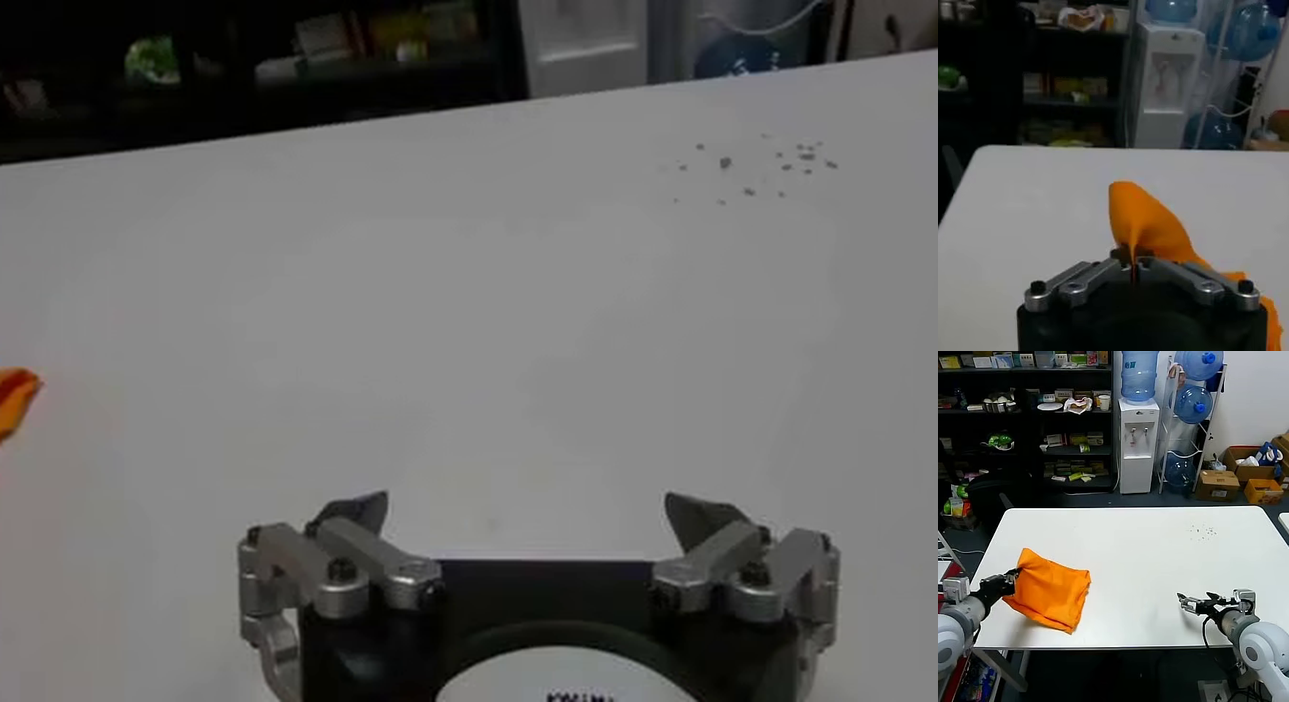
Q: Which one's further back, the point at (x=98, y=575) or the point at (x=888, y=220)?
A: the point at (x=888, y=220)
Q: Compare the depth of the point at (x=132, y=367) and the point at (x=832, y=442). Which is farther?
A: the point at (x=132, y=367)
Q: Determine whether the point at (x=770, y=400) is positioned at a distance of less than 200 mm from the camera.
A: nope
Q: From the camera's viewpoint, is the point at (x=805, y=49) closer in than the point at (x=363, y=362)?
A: nope
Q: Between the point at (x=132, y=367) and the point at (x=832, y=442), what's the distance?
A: 406 mm
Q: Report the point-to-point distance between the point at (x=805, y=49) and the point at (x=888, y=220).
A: 1478 mm
